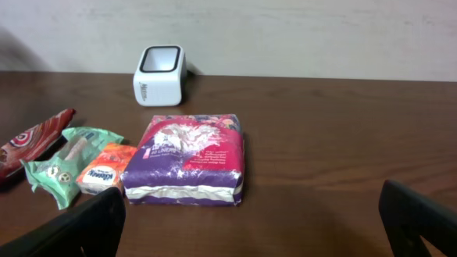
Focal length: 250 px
1. If the gripper visits the teal packet at 51,173 and then comes home, is the outward part of the trip rightward as seen from the wrist camera?
No.
2. If I rotate the picture 270 degrees clockwise, is the gripper above or below the orange packet at 98,177?
Above.
